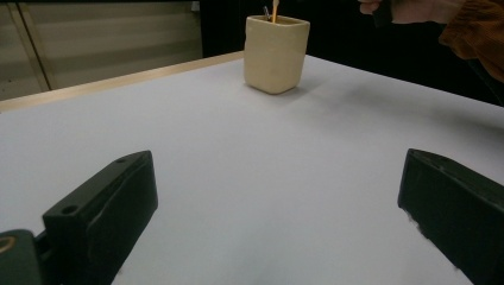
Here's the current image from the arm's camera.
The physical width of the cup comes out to 9.7 centimetres.
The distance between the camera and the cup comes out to 37.6 centimetres.
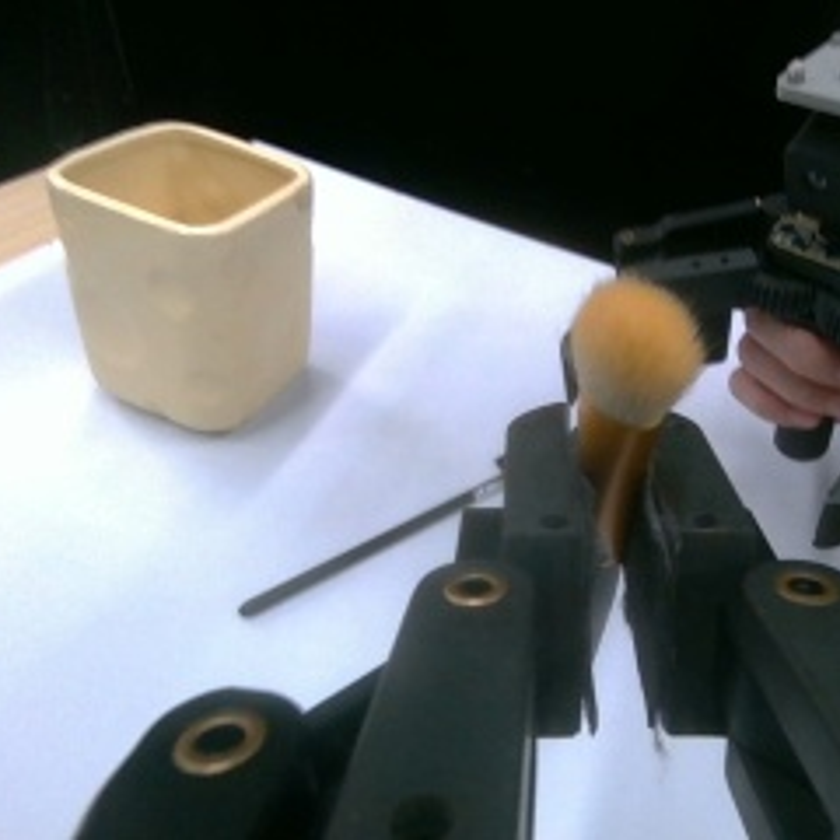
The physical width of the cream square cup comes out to 9.7 centimetres.
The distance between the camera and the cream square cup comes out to 33.8 centimetres.
